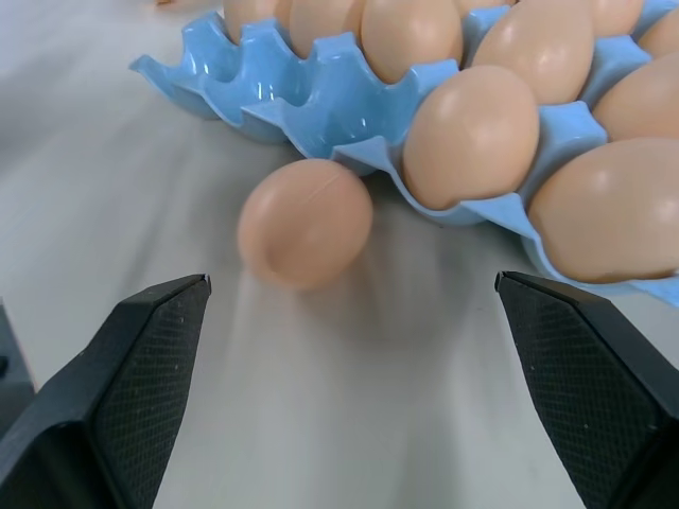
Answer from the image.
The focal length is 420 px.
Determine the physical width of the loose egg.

0.049 meters

